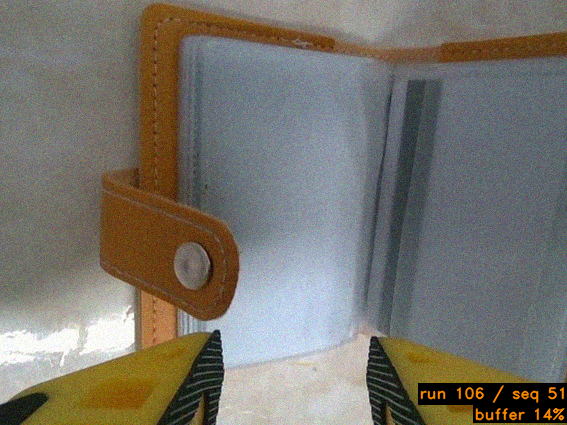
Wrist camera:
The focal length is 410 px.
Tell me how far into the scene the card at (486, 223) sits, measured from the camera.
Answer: About 10.8 cm.
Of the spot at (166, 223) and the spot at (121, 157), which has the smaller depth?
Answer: It looks like the spot at (166, 223) is nearer.
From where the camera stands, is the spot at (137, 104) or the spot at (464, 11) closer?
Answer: The spot at (137, 104), it seems.
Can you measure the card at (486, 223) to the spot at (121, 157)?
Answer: Straight line: 9.9 cm.
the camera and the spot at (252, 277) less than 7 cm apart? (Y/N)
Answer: N
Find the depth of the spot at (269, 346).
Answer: The spot at (269, 346) sits about 14.0 cm away.
